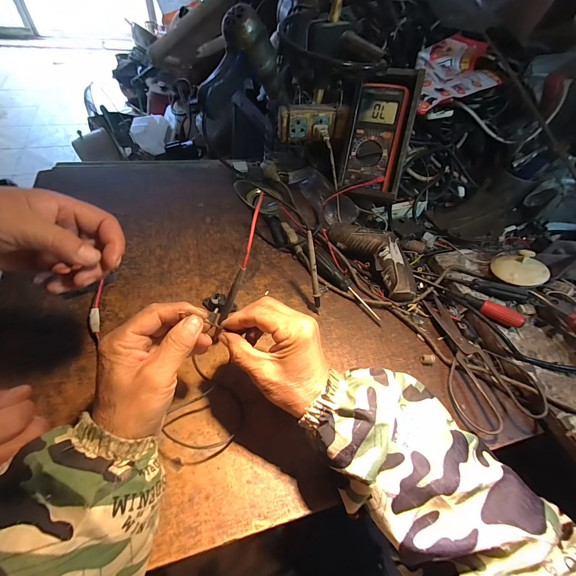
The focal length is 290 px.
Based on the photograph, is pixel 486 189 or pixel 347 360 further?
pixel 486 189

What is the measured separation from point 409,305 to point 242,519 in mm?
355

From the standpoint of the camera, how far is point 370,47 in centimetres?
42.1

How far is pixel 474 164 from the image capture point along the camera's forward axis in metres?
0.651

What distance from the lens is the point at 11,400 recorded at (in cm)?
26.0

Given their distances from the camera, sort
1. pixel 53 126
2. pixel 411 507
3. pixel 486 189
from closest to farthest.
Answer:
1. pixel 411 507
2. pixel 486 189
3. pixel 53 126

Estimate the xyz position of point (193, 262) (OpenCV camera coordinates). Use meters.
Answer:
(-0.146, -0.039, 0.447)

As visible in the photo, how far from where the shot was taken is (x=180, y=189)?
1.769ft

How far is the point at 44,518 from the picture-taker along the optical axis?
18.8cm

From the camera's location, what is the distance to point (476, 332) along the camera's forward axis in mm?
447

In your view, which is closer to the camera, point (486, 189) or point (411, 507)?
point (411, 507)

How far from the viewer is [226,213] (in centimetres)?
52.1

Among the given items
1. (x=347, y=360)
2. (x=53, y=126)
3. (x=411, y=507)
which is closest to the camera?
(x=411, y=507)

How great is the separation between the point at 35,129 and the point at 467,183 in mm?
2600

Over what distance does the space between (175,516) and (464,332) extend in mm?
438

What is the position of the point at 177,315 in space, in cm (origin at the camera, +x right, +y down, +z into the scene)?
(-10.1, 2.5, 26.5)

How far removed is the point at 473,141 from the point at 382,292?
45.9 centimetres

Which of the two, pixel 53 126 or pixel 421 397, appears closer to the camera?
pixel 421 397

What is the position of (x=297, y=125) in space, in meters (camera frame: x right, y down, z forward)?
(0.017, -0.289, 0.515)

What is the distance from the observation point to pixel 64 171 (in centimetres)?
53.9

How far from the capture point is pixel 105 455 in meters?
0.212

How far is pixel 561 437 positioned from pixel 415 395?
0.747 ft

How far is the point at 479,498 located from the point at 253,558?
418 millimetres
